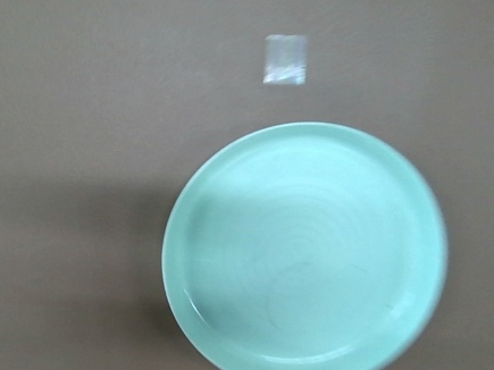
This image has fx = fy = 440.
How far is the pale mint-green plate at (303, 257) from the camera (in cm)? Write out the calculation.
Physical size ≈ 18.9 cm
Edge pixels: (162, 256), (446, 256)
Apparent size = 446 - 162 = 284 px
Depth = focal length · physical size / apparent size = 440 · 18.9 / 284 = 29.3 cm
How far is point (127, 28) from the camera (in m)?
0.279
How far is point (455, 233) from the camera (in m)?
0.299
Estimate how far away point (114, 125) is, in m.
0.292
